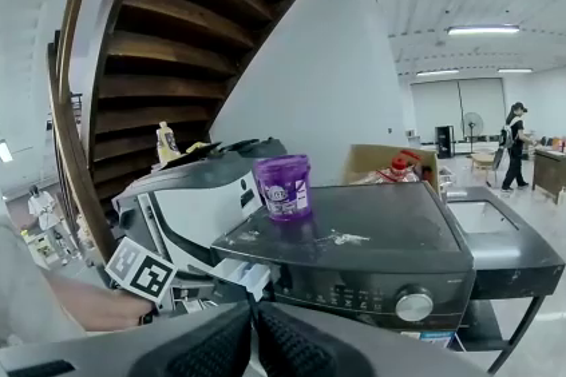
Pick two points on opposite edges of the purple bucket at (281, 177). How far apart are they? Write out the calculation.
Real span ≈ 14.4 cm
Opposite edges: (260, 189), (308, 187)
Span in the image = sqrt((308 - 260)^2 + (189 - 187)^2) = 48 px
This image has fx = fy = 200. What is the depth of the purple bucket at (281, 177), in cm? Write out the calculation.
Distance from the camera = focal length * real span / span in the image = 200 * 14.4 / 48 = 60.0 cm
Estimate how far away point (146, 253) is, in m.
0.270
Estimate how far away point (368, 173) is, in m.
1.220
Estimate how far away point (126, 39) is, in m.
0.880
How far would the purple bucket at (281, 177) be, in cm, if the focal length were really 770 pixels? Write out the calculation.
Distance from the camera = focal length * real span / span in the image = 770 * 14.4 / 48 = 231.0 cm
